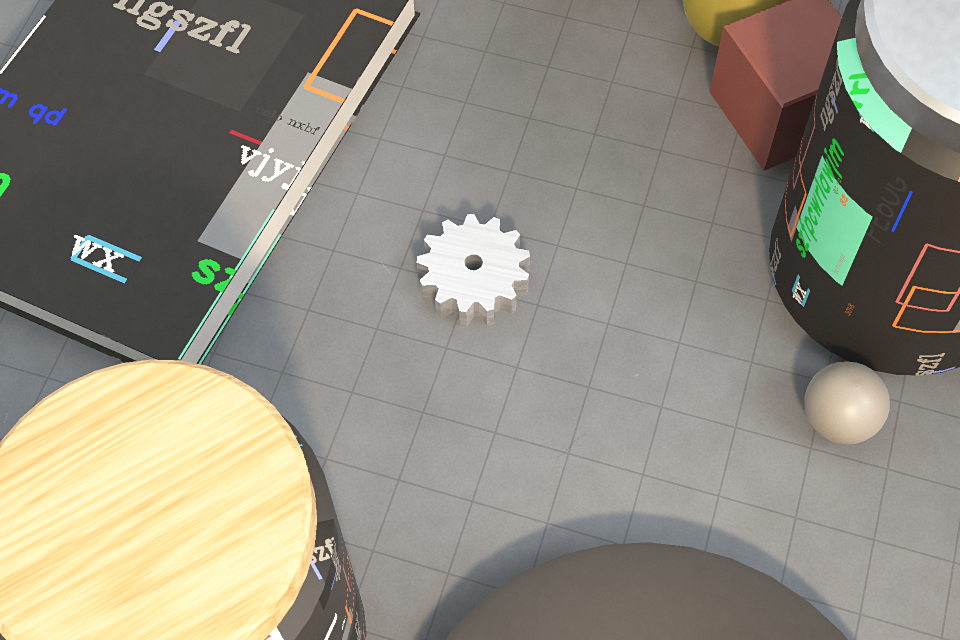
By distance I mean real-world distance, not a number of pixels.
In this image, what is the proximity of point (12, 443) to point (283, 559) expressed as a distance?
0.244ft

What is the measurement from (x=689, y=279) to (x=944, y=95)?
14.9 cm

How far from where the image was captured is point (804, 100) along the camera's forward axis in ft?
1.606

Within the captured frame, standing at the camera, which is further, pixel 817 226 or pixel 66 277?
pixel 66 277

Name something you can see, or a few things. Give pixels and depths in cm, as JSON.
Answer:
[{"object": "block", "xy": [774, 74], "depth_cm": 49.3}, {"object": "gear", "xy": [473, 270], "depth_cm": 49.1}]

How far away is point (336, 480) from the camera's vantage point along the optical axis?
18.36 inches

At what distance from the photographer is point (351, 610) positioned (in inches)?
15.48

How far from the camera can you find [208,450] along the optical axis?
13.39 inches

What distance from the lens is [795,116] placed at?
496 mm

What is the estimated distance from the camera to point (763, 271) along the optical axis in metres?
0.502

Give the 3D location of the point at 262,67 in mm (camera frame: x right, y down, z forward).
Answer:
(-82, -95, 525)

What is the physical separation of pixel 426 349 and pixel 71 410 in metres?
0.166

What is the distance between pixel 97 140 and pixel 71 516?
0.215 m

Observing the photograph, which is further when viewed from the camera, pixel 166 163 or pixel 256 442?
pixel 166 163

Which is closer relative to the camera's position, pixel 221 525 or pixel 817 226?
pixel 221 525

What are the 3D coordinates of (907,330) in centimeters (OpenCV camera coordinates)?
(13.7, 0.3, 44.9)

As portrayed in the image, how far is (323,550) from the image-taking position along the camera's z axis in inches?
13.64

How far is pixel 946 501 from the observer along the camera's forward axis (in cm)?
46.0
